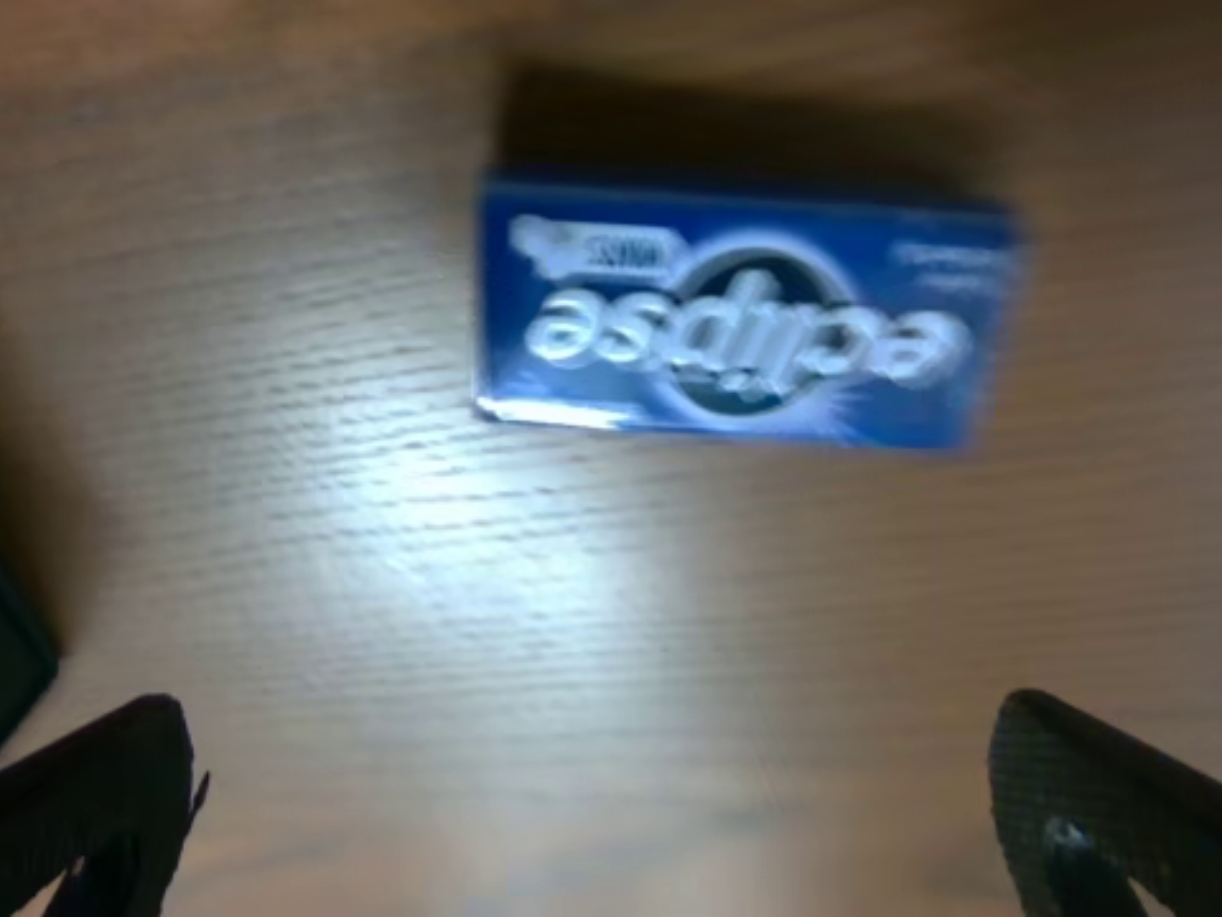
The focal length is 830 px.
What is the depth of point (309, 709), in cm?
19.4
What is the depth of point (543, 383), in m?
0.126
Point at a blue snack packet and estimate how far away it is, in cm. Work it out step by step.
Location: (698, 309)
Opposite edges: (485, 299), (994, 331)
Size in the image = sqrt((994 - 485)^2 + (331 - 299)^2) = 510 px
Physical size ≈ 7.5 cm
Depth = focal length * physical size / size in the image = 830 * 7.5 / 510 = 12.2 cm
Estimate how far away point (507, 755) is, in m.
0.198
